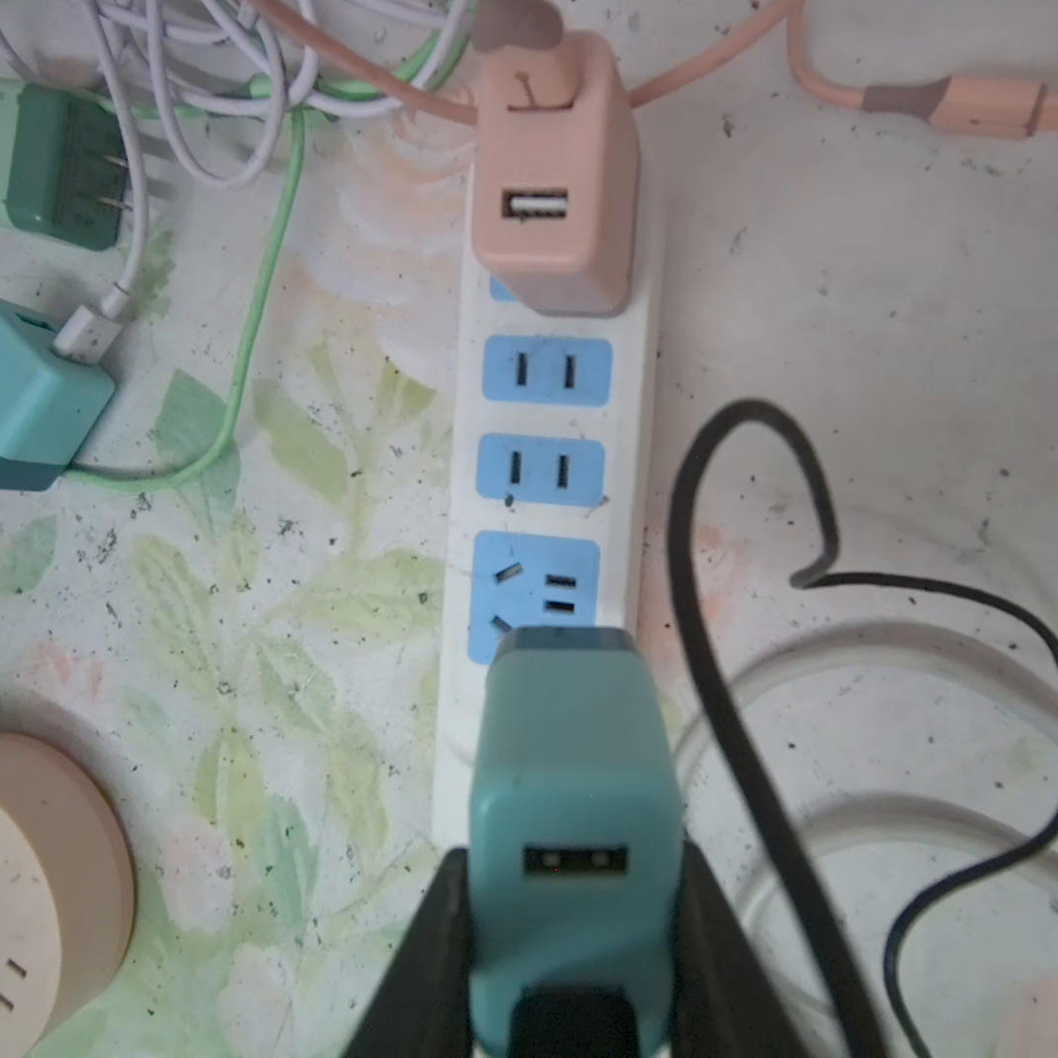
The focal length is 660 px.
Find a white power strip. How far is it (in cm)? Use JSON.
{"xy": [555, 442], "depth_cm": 17.1}
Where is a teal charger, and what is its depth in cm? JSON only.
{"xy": [574, 851], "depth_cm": 7.8}
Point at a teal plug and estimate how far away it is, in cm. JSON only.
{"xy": [5, 405], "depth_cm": 20.4}
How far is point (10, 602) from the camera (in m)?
0.243
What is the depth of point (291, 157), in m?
0.194
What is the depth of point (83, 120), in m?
0.206
